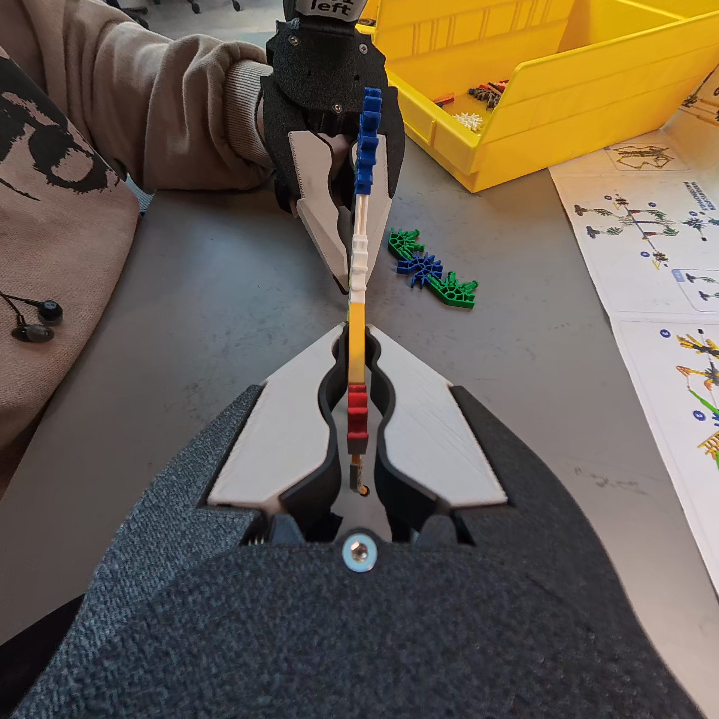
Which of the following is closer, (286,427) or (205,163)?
(286,427)

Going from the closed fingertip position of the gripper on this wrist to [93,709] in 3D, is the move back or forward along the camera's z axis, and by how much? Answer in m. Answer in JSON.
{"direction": "back", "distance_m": 0.116}

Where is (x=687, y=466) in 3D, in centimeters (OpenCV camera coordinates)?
(19.0, 6.2, 17.5)

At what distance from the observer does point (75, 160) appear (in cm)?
24.2

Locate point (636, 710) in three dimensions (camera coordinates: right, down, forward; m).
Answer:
(0.034, 0.043, 0.037)

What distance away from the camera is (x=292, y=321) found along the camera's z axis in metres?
0.237

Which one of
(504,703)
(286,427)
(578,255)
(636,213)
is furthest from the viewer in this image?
(636,213)

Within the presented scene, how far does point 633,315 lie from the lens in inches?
8.96

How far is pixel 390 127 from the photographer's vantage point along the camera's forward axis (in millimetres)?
201

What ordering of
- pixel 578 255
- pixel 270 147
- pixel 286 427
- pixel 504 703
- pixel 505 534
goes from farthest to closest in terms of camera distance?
1. pixel 578 255
2. pixel 270 147
3. pixel 286 427
4. pixel 505 534
5. pixel 504 703

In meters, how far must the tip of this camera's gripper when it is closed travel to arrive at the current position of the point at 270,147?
0.131

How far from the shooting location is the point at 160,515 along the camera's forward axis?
61 mm

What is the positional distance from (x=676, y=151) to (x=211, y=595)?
0.532m

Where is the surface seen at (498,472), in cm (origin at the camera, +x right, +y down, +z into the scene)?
(3.2, 2.6, 7.0)

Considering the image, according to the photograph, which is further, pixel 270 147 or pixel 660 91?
pixel 660 91

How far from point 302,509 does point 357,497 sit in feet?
0.376

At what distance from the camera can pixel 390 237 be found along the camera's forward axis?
10.61 inches

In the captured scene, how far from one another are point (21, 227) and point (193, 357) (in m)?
0.143

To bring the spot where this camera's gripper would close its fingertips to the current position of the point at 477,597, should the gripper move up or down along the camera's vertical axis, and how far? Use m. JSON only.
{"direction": "down", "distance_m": 0.051}

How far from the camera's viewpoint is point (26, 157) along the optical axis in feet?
0.707

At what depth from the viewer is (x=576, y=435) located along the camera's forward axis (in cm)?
18.6

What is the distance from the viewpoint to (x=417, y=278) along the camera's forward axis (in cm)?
24.9

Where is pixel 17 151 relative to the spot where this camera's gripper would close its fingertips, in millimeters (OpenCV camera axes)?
(-239, -131, 59)

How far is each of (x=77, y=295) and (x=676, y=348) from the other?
0.437 meters

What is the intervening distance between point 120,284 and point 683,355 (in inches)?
17.33

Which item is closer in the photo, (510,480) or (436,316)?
(510,480)

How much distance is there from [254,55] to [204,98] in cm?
5.6
